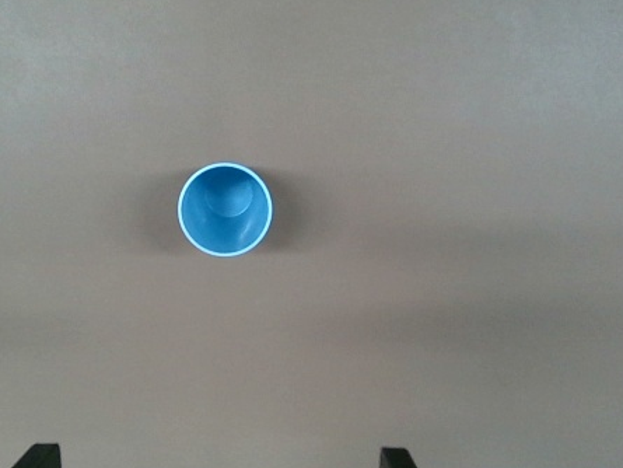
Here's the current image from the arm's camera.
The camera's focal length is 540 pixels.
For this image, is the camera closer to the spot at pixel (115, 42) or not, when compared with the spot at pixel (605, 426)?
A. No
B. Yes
B. Yes
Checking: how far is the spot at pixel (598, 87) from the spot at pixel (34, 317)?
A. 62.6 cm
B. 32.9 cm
A. 62.6 cm
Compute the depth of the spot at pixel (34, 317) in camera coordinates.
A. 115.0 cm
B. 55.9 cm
B. 55.9 cm
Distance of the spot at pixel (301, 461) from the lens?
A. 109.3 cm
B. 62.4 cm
B. 62.4 cm
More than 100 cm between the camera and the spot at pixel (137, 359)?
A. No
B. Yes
A. No
